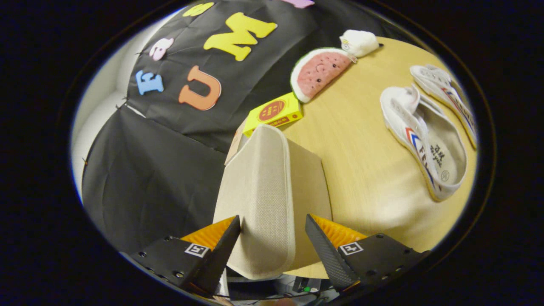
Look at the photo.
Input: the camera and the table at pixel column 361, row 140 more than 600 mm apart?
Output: nope
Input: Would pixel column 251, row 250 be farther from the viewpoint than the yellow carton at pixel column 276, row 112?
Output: nope
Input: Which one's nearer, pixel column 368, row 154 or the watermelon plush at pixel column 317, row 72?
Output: Of pixel column 368, row 154 and the watermelon plush at pixel column 317, row 72, nearest the camera position is pixel column 368, row 154.
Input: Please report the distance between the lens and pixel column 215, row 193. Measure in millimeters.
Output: Along the camera's viewing axis, pixel column 215, row 193 is 926 mm out.
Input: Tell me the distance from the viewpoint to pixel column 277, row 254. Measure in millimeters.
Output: The distance from the camera to pixel column 277, row 254 is 102 mm.
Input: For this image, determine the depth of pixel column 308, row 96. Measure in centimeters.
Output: Looking through the camera, pixel column 308, row 96 is about 44.3 cm away.
